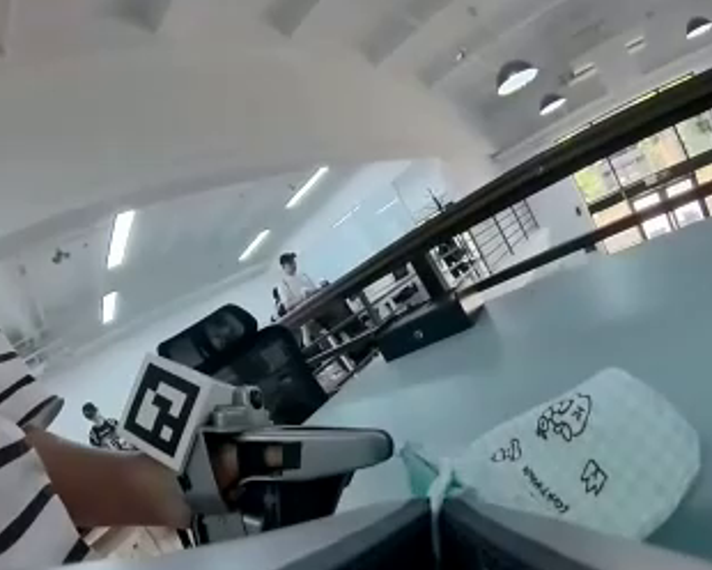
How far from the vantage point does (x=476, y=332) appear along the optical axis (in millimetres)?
659

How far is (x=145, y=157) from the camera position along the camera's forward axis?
2446 mm

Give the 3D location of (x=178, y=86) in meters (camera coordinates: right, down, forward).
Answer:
(-1.513, -1.640, 2.683)

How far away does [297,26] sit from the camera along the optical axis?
3.418m

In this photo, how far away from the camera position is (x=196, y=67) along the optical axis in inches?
110.97

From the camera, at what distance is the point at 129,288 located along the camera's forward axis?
4.642m

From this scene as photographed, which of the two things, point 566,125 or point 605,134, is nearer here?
point 605,134

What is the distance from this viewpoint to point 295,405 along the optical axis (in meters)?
1.237

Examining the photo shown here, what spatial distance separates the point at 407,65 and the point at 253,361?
492.3 cm

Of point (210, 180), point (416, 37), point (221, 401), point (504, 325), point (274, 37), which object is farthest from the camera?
point (416, 37)

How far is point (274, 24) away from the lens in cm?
340.9

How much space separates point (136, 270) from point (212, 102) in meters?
2.859

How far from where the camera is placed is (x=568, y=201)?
5.442 meters

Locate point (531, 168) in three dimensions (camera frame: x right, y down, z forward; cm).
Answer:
(40.6, -28.8, 74.7)

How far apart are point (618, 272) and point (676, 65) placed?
7.041 m

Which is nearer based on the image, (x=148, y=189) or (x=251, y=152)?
(x=148, y=189)

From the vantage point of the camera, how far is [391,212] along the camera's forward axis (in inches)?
216.92

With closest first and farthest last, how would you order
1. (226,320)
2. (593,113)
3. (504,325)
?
1. (504,325)
2. (226,320)
3. (593,113)

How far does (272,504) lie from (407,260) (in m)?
0.908

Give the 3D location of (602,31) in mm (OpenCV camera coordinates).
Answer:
(3614, -4206, 4039)

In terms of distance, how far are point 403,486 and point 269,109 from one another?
11.929ft

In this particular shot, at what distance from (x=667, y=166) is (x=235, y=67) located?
646.1cm
